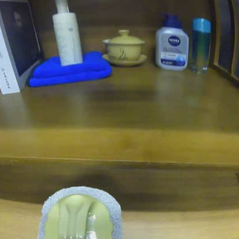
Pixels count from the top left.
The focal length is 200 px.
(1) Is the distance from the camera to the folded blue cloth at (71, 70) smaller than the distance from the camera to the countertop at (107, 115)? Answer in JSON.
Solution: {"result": false}
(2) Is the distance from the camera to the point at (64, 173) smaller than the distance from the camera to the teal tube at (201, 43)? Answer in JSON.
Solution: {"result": true}
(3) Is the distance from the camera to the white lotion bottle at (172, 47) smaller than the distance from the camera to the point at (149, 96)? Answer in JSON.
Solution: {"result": false}
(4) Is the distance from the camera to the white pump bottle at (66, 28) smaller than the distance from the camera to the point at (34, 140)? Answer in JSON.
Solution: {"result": false}
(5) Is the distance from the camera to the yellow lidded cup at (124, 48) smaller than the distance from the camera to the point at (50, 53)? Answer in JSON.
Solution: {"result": true}
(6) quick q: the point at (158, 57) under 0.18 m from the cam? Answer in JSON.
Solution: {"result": false}
